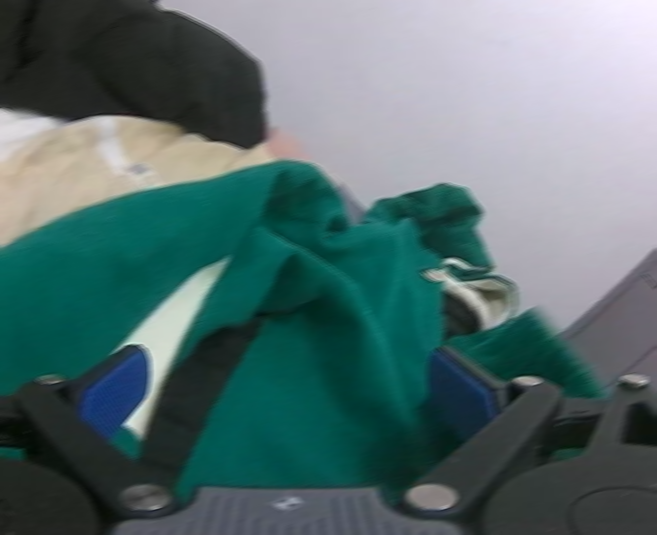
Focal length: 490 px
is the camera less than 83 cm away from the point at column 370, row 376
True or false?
true
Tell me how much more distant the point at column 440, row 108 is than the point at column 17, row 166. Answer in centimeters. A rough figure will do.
approximately 124 cm
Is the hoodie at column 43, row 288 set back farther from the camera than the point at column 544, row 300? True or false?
false
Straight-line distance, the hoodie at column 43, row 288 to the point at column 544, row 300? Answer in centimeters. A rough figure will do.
approximately 191 cm
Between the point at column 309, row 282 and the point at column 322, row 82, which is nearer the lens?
the point at column 309, row 282
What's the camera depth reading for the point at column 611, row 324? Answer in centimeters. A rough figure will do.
approximately 167 cm
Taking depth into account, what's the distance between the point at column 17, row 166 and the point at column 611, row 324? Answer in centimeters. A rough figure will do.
approximately 194 cm
